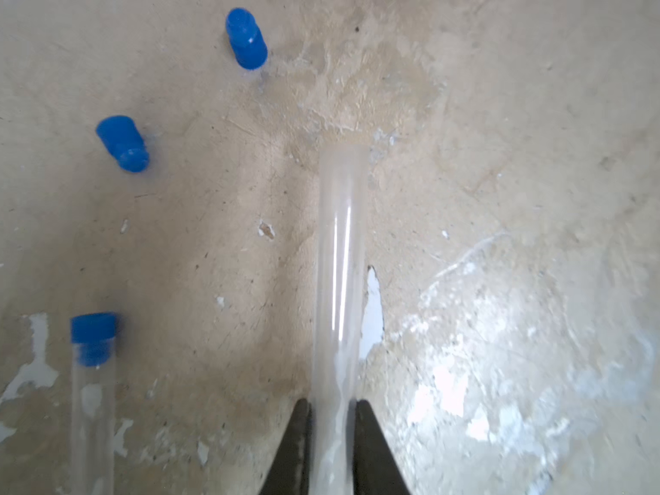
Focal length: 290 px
Prompt: is the blue stopper located at (117, 131) over 3.4 cm wide
Answer yes or no.
Response: No

Prompt: How far is the blue stopper located at (117, 131) from me, looking through this camera? Measure in cm. Reply in plain English.
Response: The distance from the camera to the blue stopper located at (117, 131) is 13.0 cm.

Prompt: Work out how far the test tube located at (91, 328) is from the camera's viewpoint. Measure in cm. Reply in plain English.
Response: The camera is separated from the test tube located at (91, 328) by 12.6 cm.

